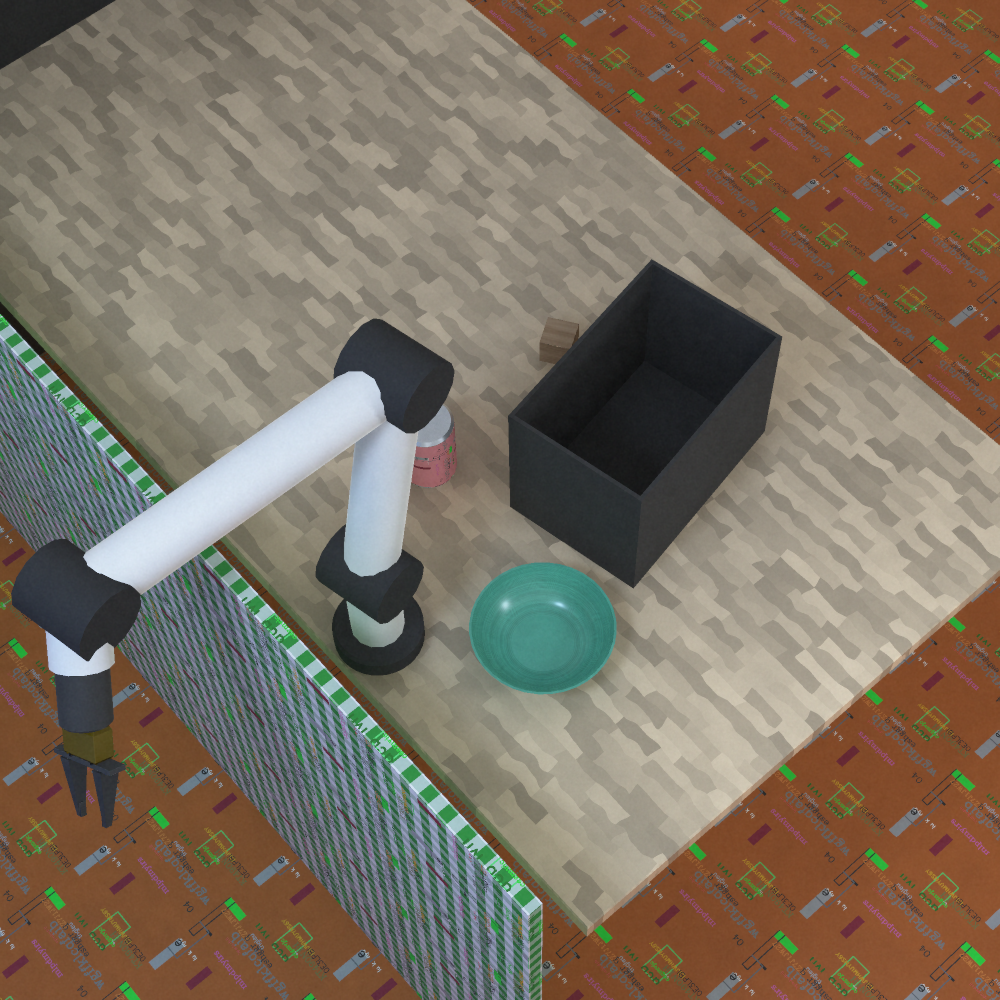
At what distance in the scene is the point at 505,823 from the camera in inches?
92.08

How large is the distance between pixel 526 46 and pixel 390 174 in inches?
44.16

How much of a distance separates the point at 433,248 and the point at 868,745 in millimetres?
1060

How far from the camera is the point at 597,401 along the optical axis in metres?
2.60

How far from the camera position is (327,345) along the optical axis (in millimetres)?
2699

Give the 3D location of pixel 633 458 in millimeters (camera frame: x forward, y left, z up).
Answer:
(2594, -178, 55)

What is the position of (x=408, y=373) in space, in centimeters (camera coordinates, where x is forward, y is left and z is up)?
(202.6, 9.5, 13.2)

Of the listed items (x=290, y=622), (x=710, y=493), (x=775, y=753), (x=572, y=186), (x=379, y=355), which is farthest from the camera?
(x=290, y=622)

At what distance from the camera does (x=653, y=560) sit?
250.4 cm

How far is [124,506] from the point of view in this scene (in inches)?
94.83

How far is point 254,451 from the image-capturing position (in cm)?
200.7

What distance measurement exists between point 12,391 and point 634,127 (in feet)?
5.30

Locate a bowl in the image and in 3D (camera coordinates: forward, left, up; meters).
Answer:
(542, 628), at (2.467, -0.054, -0.163)

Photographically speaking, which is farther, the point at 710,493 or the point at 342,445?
the point at 710,493

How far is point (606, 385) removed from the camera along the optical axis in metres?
2.60

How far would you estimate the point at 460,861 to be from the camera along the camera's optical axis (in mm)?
2105

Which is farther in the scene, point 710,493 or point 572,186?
point 572,186

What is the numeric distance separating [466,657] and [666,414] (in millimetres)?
448
